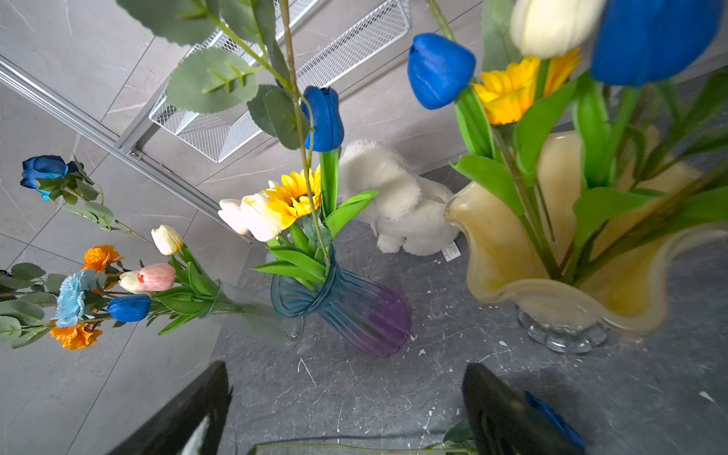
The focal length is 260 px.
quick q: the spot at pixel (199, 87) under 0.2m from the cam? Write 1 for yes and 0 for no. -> 1
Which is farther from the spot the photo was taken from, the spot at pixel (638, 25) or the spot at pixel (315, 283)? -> spot at pixel (315, 283)
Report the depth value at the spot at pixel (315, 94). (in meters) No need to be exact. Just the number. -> 0.17
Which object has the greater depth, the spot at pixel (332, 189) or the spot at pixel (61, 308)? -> spot at pixel (61, 308)
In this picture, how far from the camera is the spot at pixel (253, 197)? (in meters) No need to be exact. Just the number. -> 0.23
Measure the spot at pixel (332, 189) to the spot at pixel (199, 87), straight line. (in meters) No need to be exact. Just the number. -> 0.13
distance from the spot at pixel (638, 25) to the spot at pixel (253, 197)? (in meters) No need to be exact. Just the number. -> 0.24
